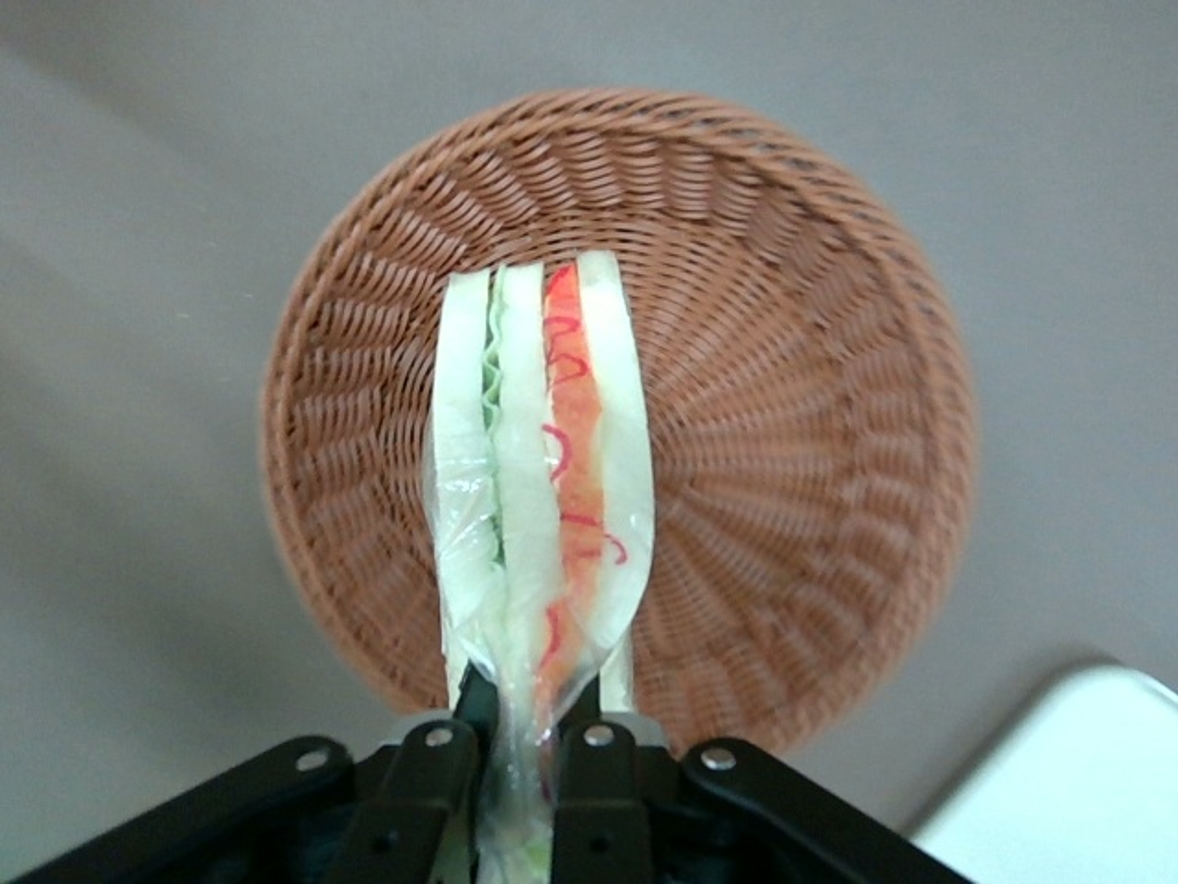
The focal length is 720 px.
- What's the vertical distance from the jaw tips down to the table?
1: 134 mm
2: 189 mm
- 2
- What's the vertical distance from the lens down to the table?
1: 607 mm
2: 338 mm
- 2
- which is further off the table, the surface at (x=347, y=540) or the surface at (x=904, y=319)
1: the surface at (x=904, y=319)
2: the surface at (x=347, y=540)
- 1
